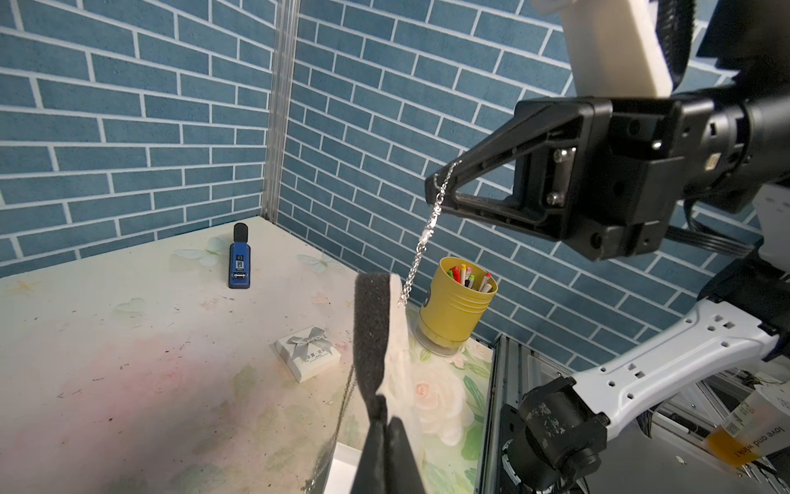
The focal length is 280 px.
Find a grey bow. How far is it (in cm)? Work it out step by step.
Position in the image: (317, 338)
Endpoints: (294, 349), (324, 337)
Size in pixels = √((324 − 294)² + (349 − 337)²) = 32 px
Real size ≈ 4.9 cm
Depth = focal length × real size ÷ size in pixels = 280 × 4.9 ÷ 32 = 42.9 cm
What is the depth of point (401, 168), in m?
0.643
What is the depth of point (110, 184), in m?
0.481
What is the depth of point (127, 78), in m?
0.445
